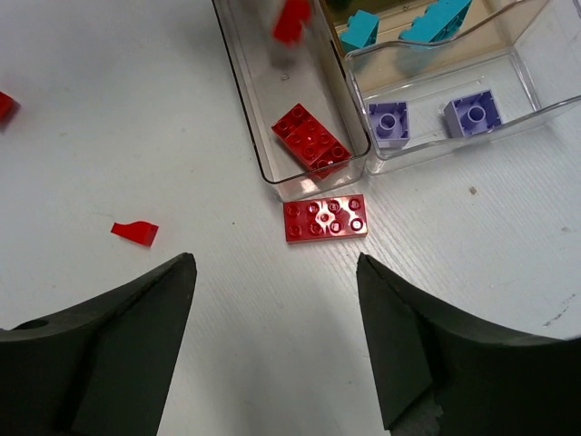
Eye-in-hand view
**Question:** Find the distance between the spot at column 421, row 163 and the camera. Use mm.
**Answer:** 295 mm

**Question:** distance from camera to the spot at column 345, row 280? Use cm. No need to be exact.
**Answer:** 28 cm

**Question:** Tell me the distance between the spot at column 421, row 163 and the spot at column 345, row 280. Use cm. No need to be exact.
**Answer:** 12 cm

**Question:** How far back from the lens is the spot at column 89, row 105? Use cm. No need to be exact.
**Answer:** 34 cm

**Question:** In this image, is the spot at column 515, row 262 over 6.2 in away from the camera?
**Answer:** yep

